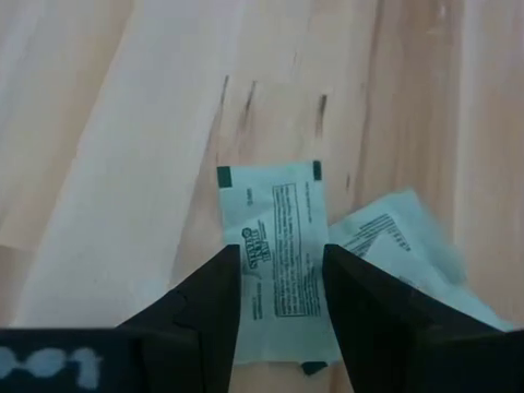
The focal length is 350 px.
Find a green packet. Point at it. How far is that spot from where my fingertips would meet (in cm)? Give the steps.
Where the fingertips would meet: at (286, 262), depth ≈ 11.0 cm
Green packet: at (271, 195), depth ≈ 11.2 cm
Ahead = object depth − fingertip depth = 11.2 − 11.0 = 0.2 cm
Right of the fingertips ≈ -0.5 cm
Down from the fingertips ≈ -2.1 cm
Total distance = √(ahead² + right² + down²) = √(0.2² + (-0.5)² + (-2.1)²) = 2.2 cm
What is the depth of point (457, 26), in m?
0.14
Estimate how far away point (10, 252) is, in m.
0.11
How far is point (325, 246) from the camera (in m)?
0.11
